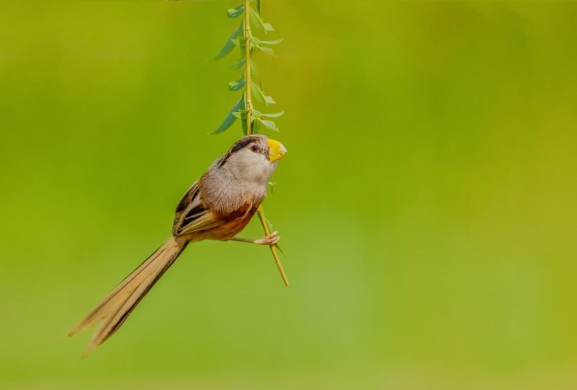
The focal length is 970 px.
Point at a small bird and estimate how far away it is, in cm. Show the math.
Position in the image: (197, 222)
Edge pixels: (83, 355), (279, 142)
Size in the image = √((279 − 83)² + (355 − 142)²) = 289 px
Actual size ≈ 17.0 cm
Distance from the camera = focal length × actual size / size in the image = 970 × 17.0 / 289 = 57.1 cm
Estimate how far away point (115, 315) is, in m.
0.54
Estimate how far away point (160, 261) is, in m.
0.58
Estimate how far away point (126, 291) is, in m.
0.56
